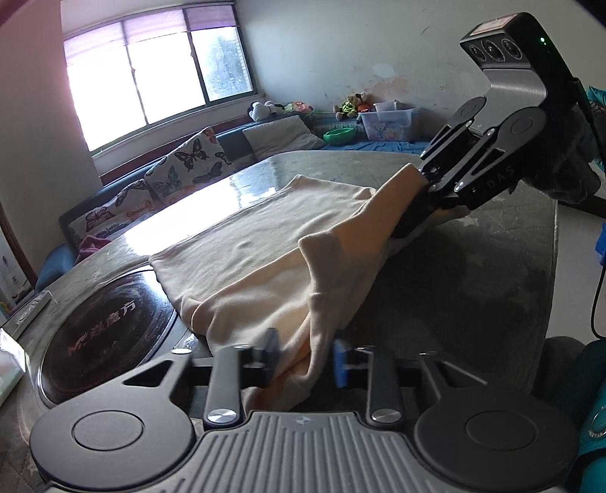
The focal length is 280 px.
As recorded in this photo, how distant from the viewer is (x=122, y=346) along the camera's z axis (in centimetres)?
22.7

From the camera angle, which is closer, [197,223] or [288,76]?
[197,223]

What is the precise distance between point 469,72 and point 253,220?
2.046 metres

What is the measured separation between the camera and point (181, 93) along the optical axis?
7.544ft

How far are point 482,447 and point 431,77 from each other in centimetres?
230.4

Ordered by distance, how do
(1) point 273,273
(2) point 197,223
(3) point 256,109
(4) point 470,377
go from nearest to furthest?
(4) point 470,377
(1) point 273,273
(2) point 197,223
(3) point 256,109

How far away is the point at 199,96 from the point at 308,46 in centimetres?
124.8

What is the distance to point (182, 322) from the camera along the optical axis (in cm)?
23.9

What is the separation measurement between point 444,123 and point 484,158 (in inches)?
84.16

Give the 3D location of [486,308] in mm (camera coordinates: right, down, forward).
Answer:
(128, 29, 167)

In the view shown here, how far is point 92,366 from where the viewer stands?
20.7cm

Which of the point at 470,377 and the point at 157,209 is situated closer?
the point at 470,377

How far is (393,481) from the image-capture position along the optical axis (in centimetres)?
4.2

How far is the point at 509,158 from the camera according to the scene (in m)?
0.121

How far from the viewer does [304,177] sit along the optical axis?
44.4cm

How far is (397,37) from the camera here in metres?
1.527

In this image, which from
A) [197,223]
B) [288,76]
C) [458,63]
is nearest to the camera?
[197,223]

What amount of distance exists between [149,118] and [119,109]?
0.347 m

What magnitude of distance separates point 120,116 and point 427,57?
8.837 feet

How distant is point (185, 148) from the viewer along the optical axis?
1691 mm

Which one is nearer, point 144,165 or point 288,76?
point 144,165

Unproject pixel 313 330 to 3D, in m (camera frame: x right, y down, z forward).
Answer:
(0.005, 0.033, 0.147)

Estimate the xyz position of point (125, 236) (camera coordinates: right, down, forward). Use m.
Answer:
(-0.382, -0.068, 0.513)
